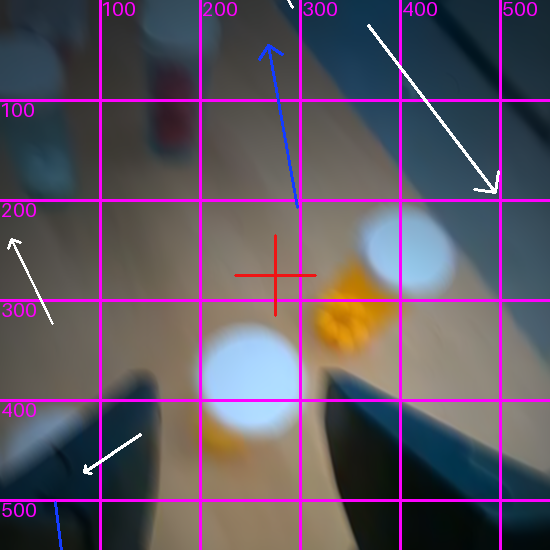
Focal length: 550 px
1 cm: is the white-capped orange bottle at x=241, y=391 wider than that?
Yes
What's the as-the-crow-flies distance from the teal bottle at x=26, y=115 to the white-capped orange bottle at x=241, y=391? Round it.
11 cm
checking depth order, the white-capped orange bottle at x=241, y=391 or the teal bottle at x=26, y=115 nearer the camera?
The white-capped orange bottle
